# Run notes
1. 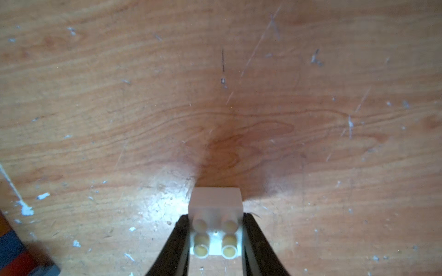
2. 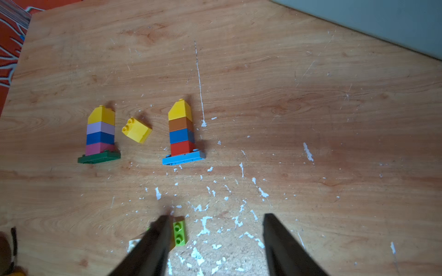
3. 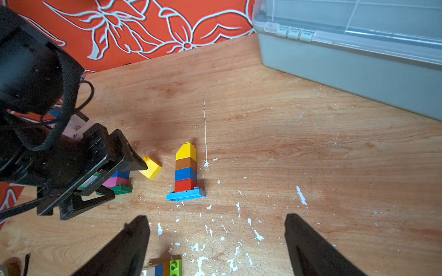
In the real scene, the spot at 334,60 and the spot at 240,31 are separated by thirty-two centimetres, point to point.
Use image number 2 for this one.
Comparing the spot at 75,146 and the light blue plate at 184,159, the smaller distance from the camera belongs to the light blue plate at 184,159.
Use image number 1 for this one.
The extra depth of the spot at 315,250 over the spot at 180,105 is two centimetres.
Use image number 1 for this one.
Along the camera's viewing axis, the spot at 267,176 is eleven centimetres out.
